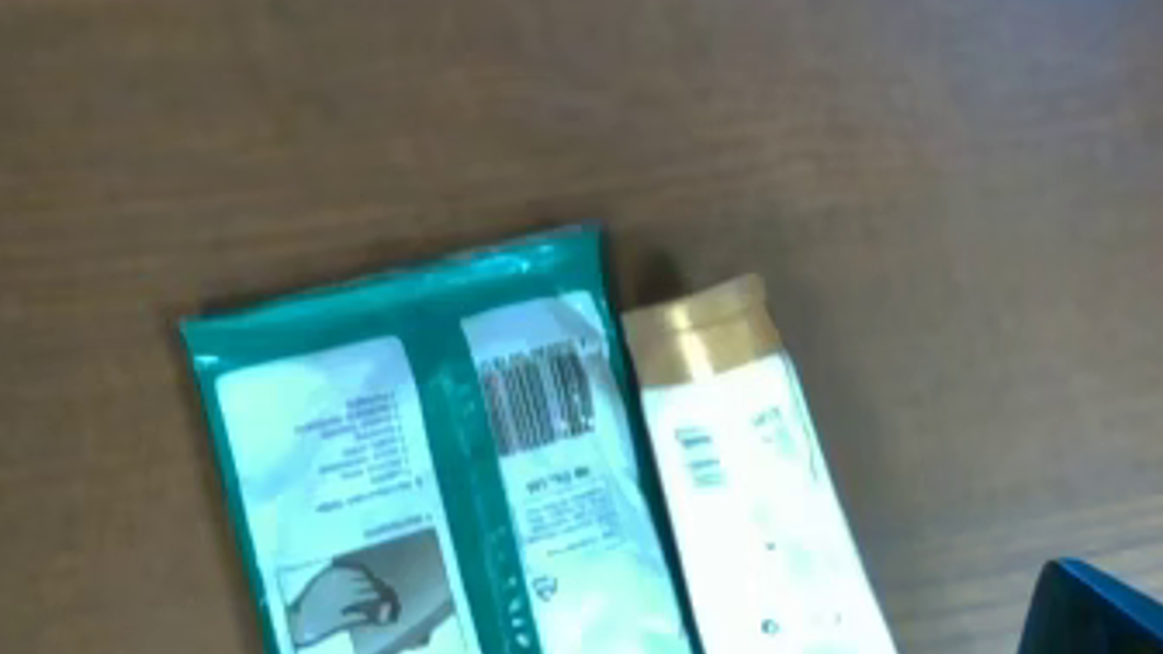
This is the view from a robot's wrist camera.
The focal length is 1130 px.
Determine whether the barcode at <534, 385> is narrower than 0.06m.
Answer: yes
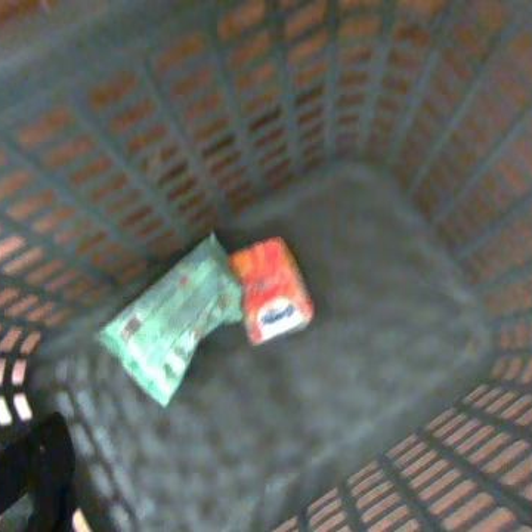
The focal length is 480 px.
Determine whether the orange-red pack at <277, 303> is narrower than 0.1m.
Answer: yes
